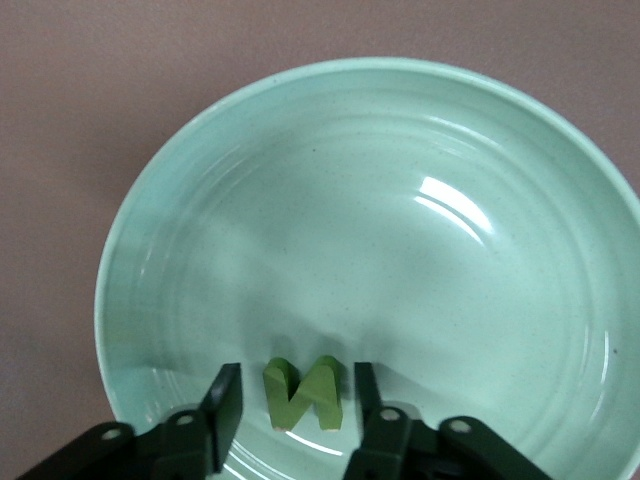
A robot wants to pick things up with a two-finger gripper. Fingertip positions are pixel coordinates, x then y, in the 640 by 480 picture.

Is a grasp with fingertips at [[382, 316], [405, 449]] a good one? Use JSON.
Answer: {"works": false, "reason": "misses"}

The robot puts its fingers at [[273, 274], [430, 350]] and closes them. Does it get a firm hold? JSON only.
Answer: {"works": false, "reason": "misses"}

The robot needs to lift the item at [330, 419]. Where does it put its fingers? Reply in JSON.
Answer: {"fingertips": [[245, 392], [368, 388]]}

